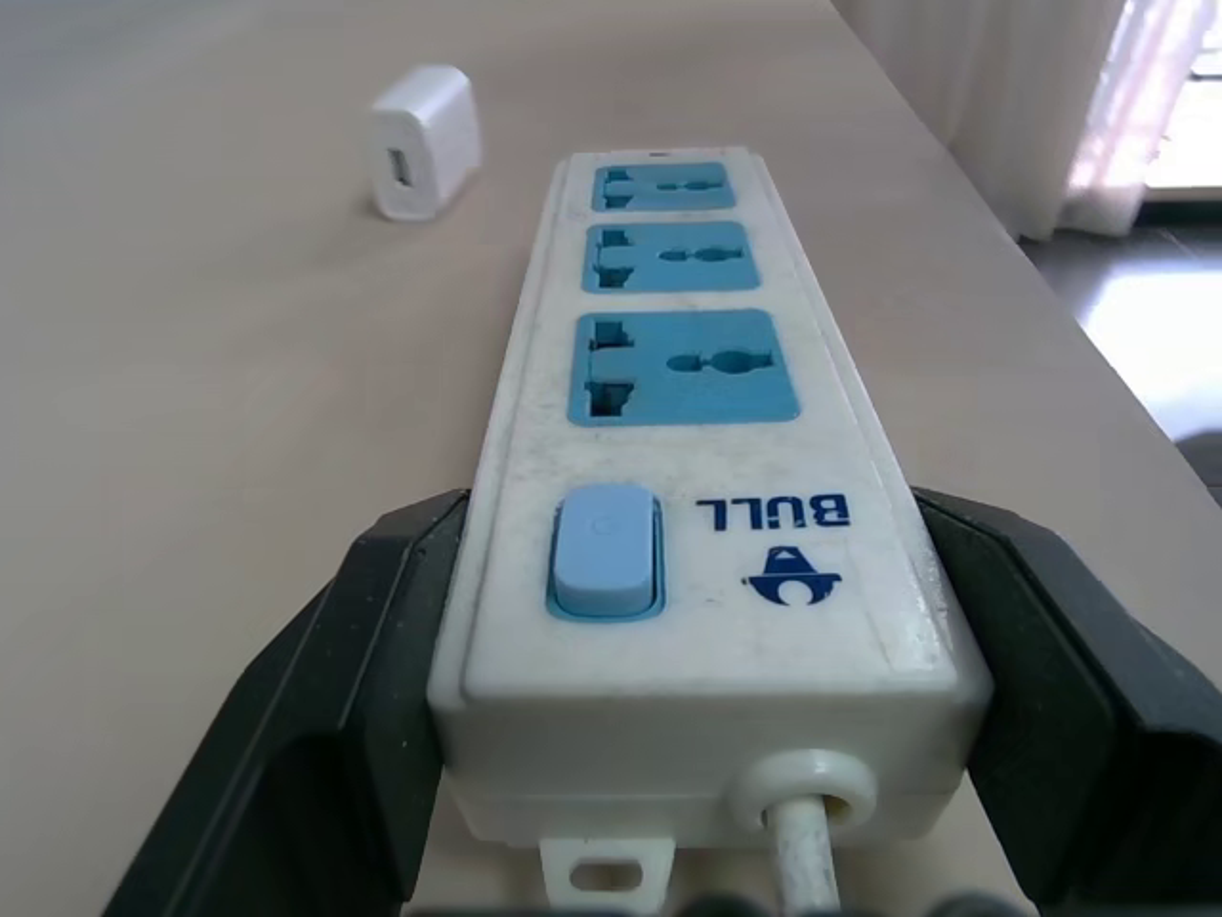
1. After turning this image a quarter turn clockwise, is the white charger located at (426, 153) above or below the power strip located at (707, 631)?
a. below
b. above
b
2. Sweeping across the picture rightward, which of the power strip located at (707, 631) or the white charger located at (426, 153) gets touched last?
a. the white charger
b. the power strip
b
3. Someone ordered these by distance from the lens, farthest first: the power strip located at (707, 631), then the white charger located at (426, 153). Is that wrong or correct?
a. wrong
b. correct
a
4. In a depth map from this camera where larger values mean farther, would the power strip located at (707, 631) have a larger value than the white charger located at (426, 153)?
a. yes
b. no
b
